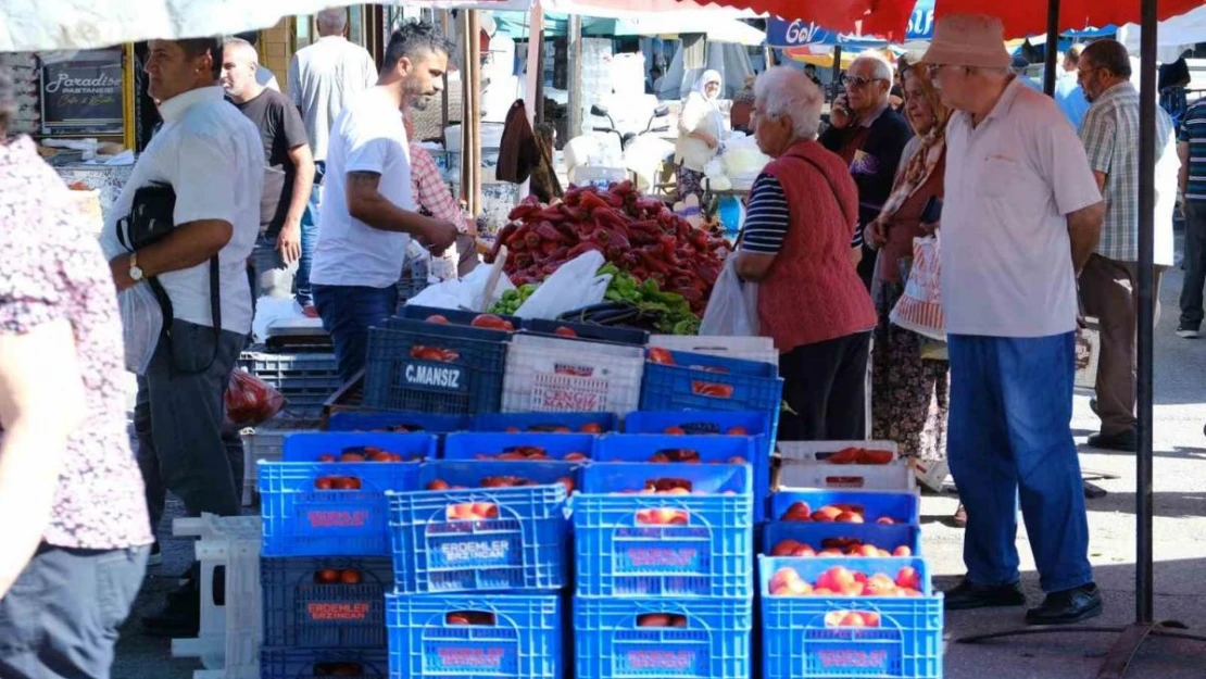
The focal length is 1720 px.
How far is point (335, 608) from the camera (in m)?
4.547
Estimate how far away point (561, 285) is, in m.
6.754
